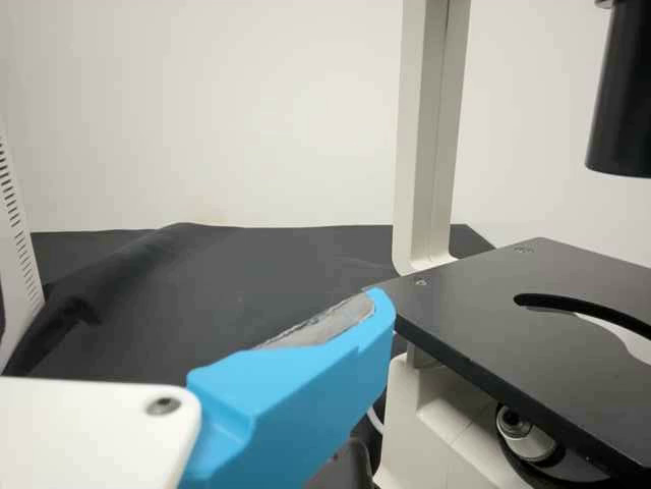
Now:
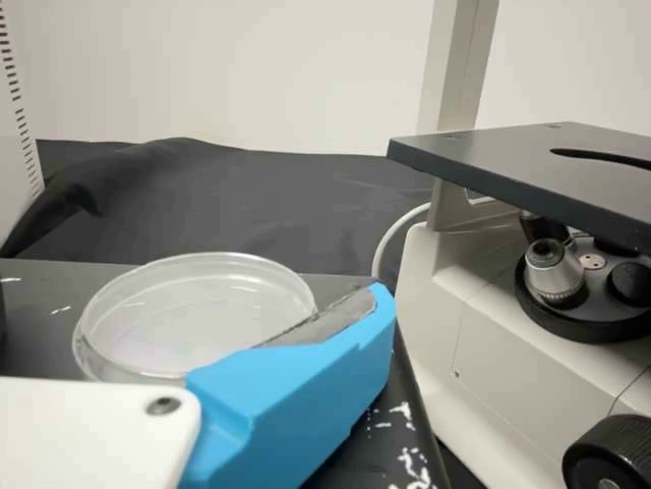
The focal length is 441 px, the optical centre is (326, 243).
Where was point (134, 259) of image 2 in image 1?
[128, 371]
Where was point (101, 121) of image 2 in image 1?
[102, 212]
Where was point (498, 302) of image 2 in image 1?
[482, 446]
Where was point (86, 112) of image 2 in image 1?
[89, 205]
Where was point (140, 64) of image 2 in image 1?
[139, 158]
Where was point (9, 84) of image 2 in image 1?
[9, 212]
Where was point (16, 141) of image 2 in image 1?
[16, 266]
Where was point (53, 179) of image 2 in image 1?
[52, 292]
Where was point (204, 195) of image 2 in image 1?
[202, 288]
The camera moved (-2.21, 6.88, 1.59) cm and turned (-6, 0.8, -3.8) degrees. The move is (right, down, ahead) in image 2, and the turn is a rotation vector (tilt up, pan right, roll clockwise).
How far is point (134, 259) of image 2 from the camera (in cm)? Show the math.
Same point in image 1: (128, 371)
Lens distortion: small
Corrected for the turn = (128, 371) rotated by (6, -0.8, 3.8) degrees = (119, 310)
Parallax in y = 310 − 259 = 51 px
Pixels from centre = 310 − 243 = 67 px
Depth = (focal length × move down − pixels from centre × move ahead) / parallax = (441 × 6.88 − 67 × 1.59) / 51 = (3034.08 − 106.53) / 51 = 2927.55 / 51 = 57.4 cm
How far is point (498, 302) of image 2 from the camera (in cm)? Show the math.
Same point in image 1: (482, 446)
Lens distortion: small
Corrected for the turn = (482, 446) rotated by (6, -0.8, 3.8) degrees = (457, 401)
Parallax in y = 401 − 302 = 99 px
Pixels from centre = 401 − 243 = 158 px
Depth = (focal length × move down − pixels from centre × move ahead) / parallax = (441 × 6.88 − 158 × 1.59) / 99 = (3034.08 − 251.22) / 99 = 2782.86 / 99 = 28.1 cm
